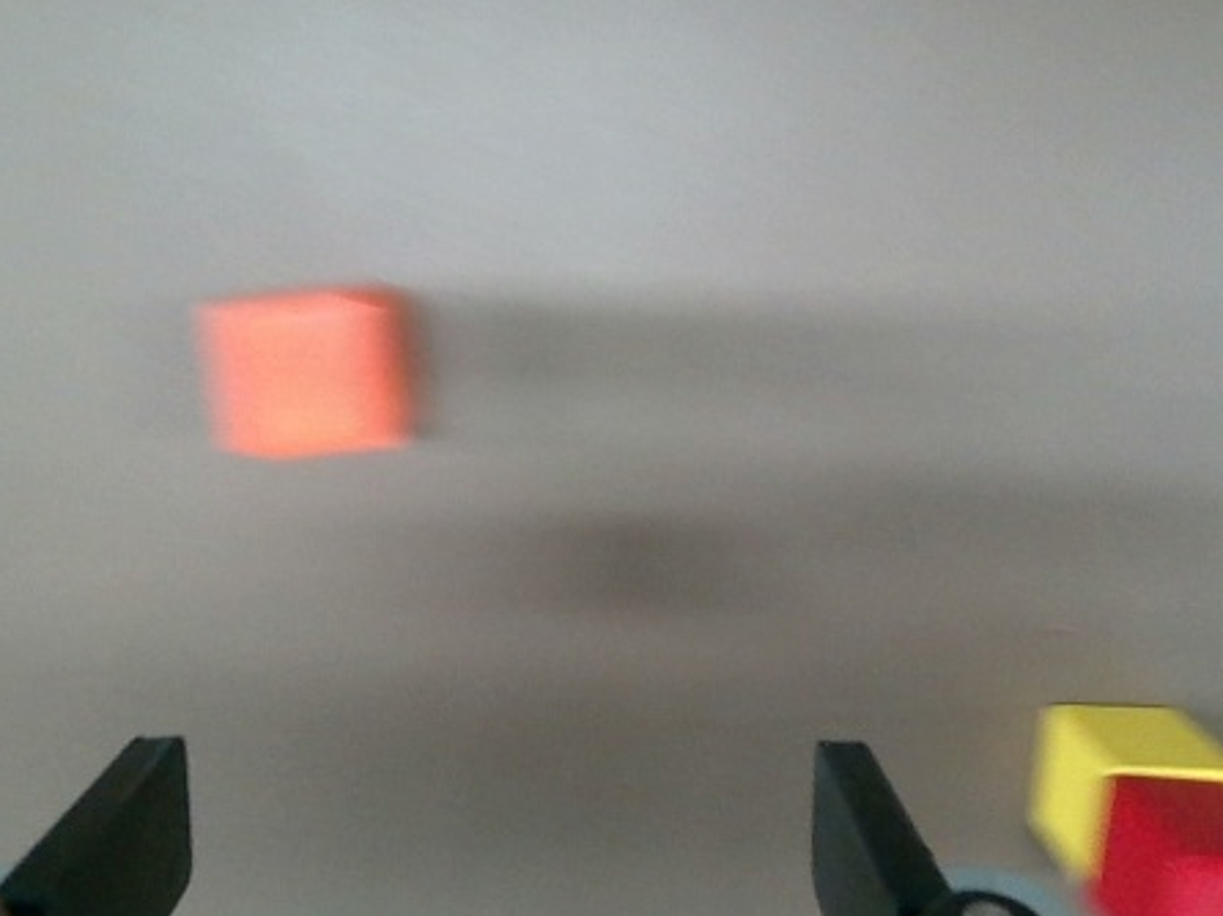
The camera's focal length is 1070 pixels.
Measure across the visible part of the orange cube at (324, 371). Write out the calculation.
Real size ≈ 8.5 cm
Edges: (203, 384), (429, 361)
Size in pixels = √((429 - 203)² + (384 - 361)²) = 227 px
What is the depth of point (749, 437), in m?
0.394
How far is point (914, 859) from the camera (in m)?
0.118
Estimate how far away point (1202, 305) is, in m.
0.386
